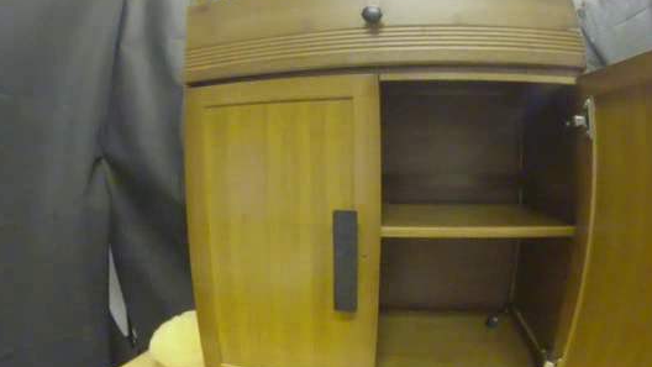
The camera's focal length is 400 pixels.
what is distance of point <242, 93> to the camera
52.1 cm.
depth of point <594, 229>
I'd estimate 41.3 cm.
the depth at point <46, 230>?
84.8 cm, roughly.
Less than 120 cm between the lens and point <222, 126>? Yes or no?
yes
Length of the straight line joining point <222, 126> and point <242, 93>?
That's roughly 5.9 cm.
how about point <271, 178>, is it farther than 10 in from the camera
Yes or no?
yes
